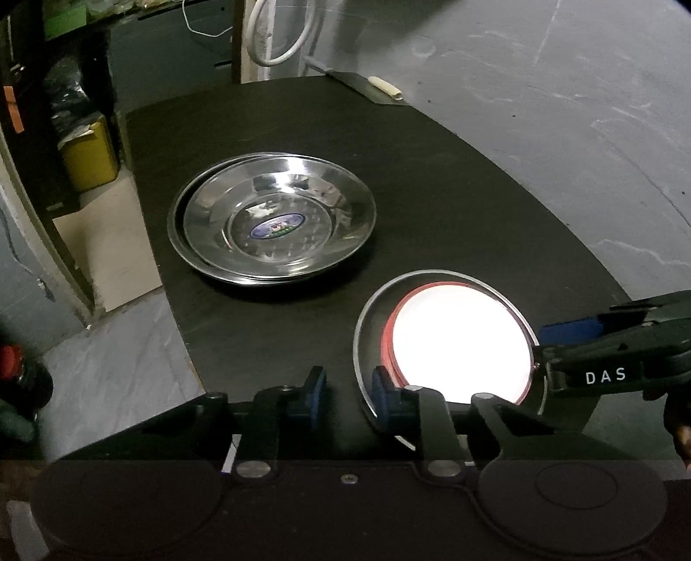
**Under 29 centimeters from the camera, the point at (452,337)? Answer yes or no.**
yes

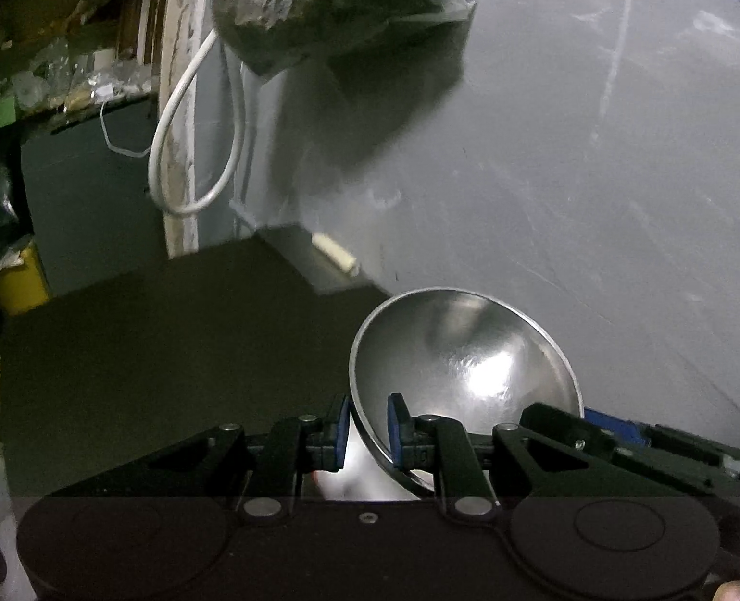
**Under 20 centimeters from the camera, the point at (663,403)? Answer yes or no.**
no

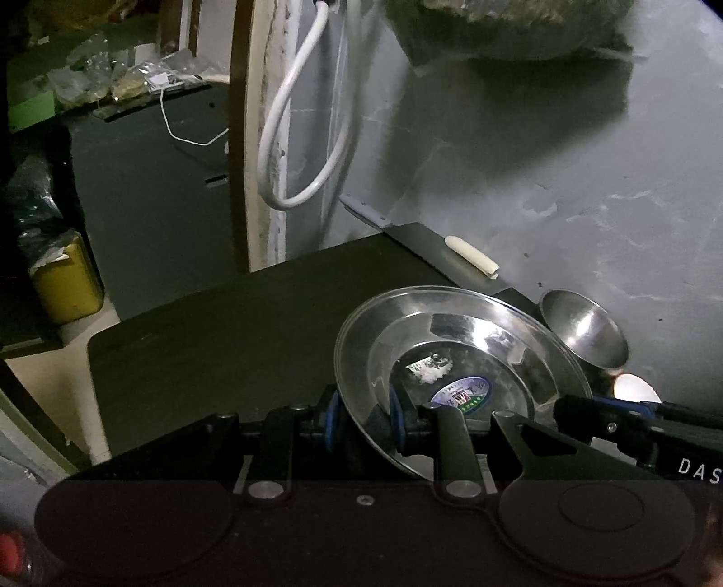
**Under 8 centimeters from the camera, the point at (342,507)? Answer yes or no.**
yes

